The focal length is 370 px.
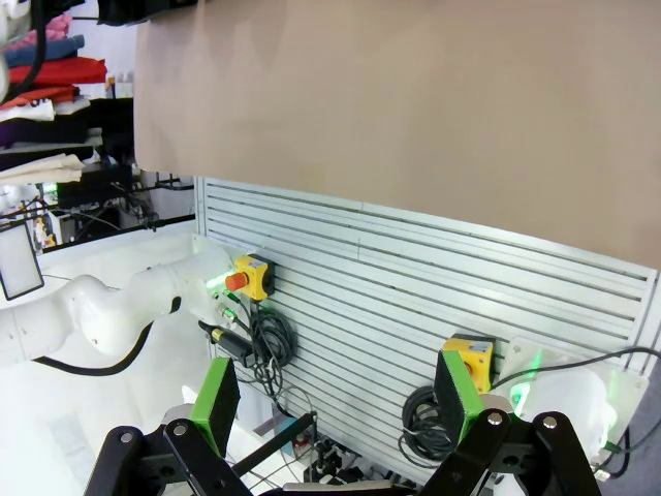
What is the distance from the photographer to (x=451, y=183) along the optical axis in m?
0.395

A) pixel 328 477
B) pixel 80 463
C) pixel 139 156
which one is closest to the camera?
pixel 328 477

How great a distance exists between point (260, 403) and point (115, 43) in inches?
132.47

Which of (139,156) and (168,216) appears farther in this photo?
(168,216)

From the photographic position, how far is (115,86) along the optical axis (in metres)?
2.609

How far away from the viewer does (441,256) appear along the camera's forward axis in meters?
0.572

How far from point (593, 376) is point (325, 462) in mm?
628

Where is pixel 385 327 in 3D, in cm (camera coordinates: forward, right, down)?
(67.3, 10.3, 13.0)

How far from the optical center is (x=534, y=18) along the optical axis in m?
0.283

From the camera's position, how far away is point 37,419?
113.7cm

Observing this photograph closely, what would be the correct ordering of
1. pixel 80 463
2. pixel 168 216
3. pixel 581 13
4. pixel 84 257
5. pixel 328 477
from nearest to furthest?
pixel 581 13, pixel 328 477, pixel 84 257, pixel 80 463, pixel 168 216

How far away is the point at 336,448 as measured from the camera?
0.848 metres

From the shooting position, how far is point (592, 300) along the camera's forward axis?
1.419ft

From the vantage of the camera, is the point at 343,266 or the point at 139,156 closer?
the point at 343,266

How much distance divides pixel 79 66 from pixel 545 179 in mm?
2027

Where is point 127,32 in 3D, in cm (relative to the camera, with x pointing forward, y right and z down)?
(247.5, -173.0, -191.7)

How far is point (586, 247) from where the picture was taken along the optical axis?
317 millimetres

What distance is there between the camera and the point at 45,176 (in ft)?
4.583

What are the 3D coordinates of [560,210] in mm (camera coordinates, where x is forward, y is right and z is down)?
(327, 233, -46)

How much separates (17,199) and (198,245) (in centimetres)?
251.5

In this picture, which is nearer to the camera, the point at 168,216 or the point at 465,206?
the point at 465,206

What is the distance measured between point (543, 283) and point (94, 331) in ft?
2.635

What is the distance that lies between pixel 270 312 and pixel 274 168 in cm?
39.9
